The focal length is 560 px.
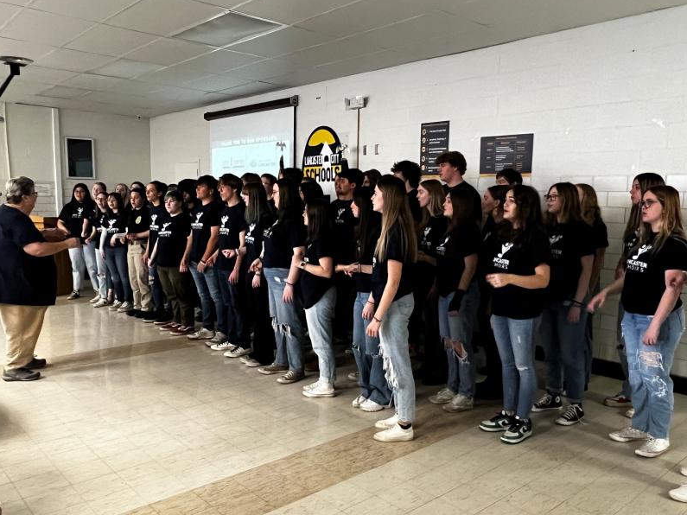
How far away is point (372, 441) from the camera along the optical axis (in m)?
3.55

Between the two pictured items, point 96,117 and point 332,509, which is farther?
point 96,117

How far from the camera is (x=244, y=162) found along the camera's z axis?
9.32 metres

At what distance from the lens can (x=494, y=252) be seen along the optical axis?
3.55 metres

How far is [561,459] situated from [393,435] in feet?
3.38

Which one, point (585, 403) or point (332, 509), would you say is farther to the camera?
point (585, 403)

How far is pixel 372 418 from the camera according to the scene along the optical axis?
13.0 feet

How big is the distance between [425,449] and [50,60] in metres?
6.63

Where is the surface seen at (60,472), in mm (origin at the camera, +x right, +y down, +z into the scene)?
(-1606, 1224, 3217)

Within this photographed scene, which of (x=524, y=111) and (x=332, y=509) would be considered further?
(x=524, y=111)

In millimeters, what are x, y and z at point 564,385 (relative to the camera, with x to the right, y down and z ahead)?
(1677, 973, 4121)

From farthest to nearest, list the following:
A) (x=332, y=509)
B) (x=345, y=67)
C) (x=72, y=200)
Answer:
(x=72, y=200)
(x=345, y=67)
(x=332, y=509)

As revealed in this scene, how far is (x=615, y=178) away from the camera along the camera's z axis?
4.81 meters

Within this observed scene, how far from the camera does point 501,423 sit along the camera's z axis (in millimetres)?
3652

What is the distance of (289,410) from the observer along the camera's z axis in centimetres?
413

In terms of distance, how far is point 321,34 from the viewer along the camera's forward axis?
5569mm

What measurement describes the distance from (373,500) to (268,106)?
6947 millimetres

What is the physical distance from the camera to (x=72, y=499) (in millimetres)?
2915

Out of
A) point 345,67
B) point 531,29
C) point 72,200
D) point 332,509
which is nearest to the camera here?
point 332,509

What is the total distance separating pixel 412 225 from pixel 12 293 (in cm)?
346

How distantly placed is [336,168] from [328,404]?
13.5 ft

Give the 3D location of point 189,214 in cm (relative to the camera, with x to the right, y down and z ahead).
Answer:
(-180, -50, 664)

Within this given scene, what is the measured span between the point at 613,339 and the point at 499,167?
2.03 meters
